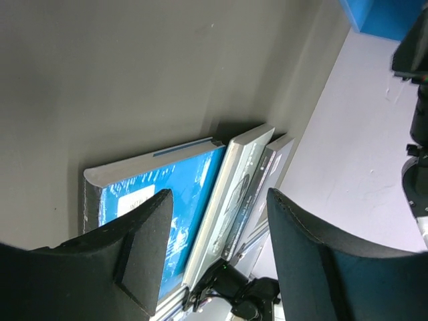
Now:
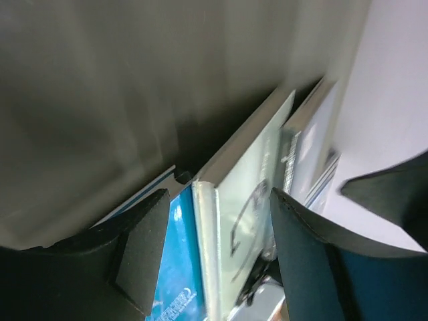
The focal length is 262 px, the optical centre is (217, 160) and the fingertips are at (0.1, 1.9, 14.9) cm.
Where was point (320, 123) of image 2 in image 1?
[283, 157]
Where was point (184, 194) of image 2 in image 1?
[217, 152]
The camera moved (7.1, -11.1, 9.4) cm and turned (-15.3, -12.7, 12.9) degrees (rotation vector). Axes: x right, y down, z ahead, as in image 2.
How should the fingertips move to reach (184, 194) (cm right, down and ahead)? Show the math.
In image 1: (217, 152)
Lens distortion: small
Without the rotation = (217, 152) rotated by (15.3, 12.7, -12.9) degrees = (267, 72)
Parallax in y = 72 - 194 = -122 px
Pixels from centre = 72 - 160 = -88 px
Depth = (focal length * move down - pixels from centre * move ahead) / parallax = (262 * (-11.1) - (-88) * 9.4) / (-122) = (-2908.2 - (-827.2)) / (-122) = -2081 / (-122) = 17.1 cm
Right of the camera = (x - centre x) * depth / focal length = (184 - 217) * 17.1 / 262 = -2.2 cm
Down from the camera = (y - centre y) * depth / focal length = (194 - 160) * 17.1 / 262 = 2.2 cm
From the fingertips = (right, down, depth) - fingertips = (-2.2, 2.2, 17.1) - (0.1, 1.9, 14.9) = (-2.3, 0.3, 2.2) cm
If I closed now, would that point be between the fingertips? maybe
